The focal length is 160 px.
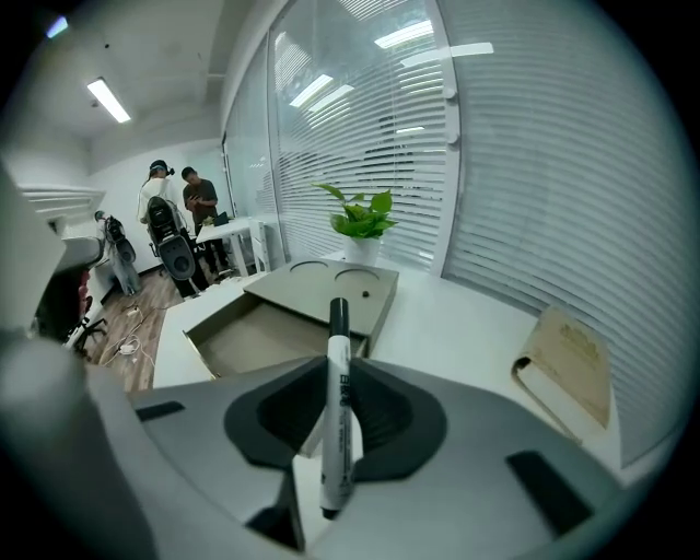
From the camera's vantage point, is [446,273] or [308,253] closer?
[446,273]

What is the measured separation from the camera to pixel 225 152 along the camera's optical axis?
2.455 m

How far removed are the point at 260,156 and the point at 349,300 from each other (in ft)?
4.729

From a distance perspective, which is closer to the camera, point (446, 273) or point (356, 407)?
point (356, 407)

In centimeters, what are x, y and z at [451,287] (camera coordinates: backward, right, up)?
(-35.5, 26.1, -1.8)

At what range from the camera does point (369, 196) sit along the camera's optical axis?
0.498m

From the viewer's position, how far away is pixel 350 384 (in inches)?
4.01

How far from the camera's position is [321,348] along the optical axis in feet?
0.713

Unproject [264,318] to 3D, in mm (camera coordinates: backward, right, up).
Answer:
(-270, -137, -69)

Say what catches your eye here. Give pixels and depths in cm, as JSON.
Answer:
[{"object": "box", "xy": [327, 287], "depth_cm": 27.8}, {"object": "white marker", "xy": [334, 417], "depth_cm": 8.9}]

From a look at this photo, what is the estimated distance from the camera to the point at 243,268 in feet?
4.699

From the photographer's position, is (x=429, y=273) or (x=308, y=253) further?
(x=308, y=253)

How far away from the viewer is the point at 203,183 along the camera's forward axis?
5.030 ft

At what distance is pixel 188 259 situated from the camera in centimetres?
113.3

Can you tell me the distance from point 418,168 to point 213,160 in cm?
408.2

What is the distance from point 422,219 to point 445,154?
0.550 feet

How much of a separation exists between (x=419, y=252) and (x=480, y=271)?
169 millimetres

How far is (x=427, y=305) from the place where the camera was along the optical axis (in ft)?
0.987
